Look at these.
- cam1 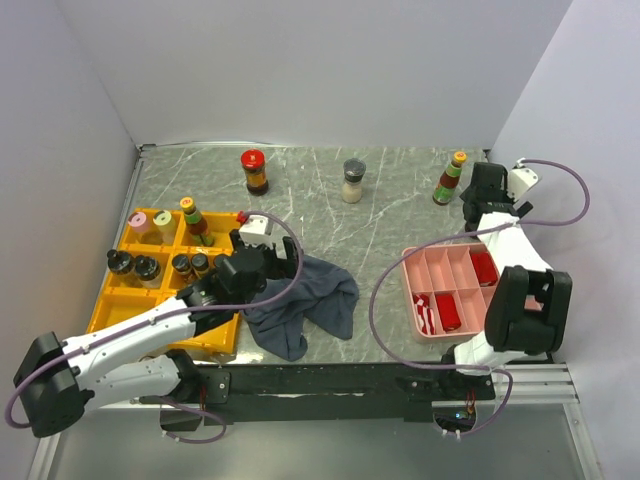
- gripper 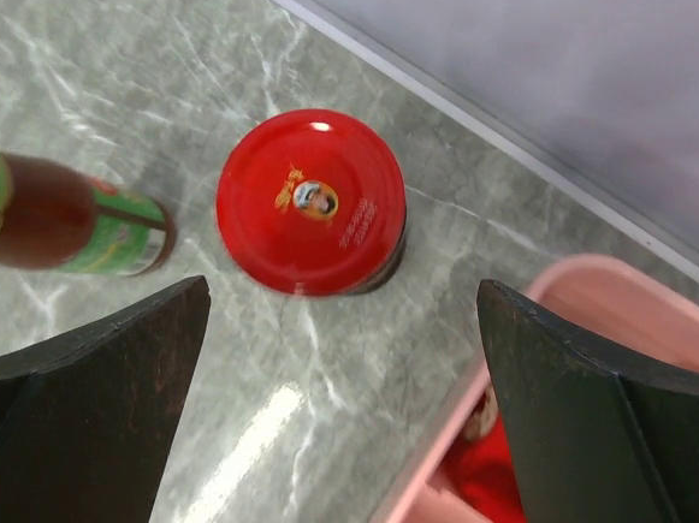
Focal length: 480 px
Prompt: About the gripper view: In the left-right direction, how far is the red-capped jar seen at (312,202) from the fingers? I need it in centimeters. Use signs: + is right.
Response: -1.0

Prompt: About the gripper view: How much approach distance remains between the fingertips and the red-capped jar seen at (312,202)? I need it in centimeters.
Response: 2.8

